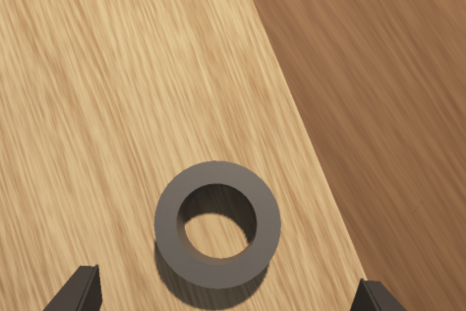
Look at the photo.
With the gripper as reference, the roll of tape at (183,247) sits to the left.
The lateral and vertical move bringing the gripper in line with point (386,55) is 7 cm to the right and 6 cm up.
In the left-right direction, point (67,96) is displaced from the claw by 8 cm to the left.
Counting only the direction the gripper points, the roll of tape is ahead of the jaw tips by 3 cm.
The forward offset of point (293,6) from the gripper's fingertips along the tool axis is 10 cm.
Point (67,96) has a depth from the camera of 18 cm.
